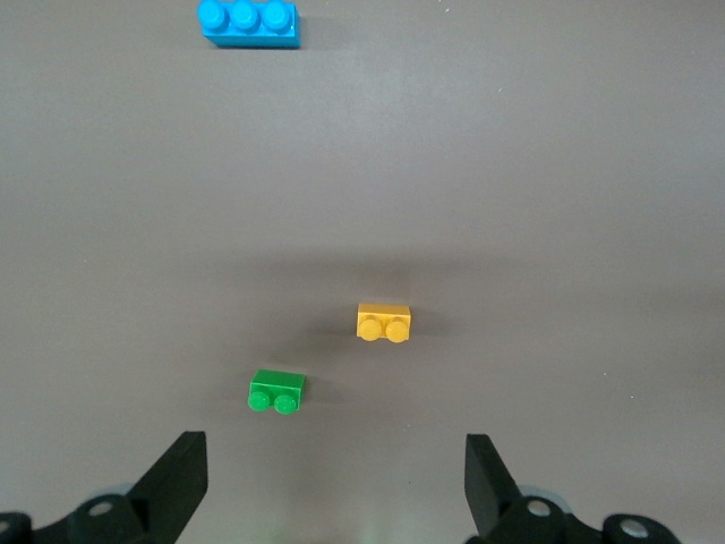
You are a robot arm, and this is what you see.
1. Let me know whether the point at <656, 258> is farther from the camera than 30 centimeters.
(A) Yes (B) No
A
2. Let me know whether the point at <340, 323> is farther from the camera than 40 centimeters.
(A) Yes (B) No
A
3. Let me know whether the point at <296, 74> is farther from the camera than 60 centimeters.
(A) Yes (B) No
B
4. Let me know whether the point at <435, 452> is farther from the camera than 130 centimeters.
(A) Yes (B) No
B
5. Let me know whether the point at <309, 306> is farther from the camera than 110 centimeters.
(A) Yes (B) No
B
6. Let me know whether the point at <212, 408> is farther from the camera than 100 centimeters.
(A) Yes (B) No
B
